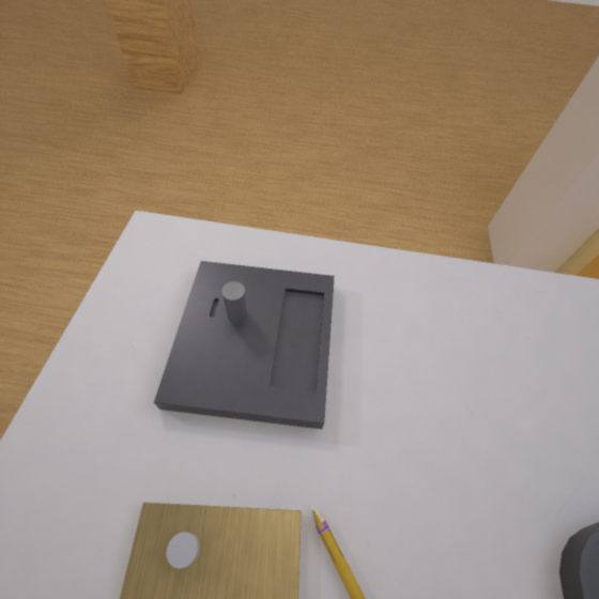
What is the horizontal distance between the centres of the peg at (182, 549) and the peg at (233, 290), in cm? 21.1
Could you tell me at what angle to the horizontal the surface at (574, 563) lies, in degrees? 89
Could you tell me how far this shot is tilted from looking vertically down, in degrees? 34
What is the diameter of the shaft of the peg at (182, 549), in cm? 2.3
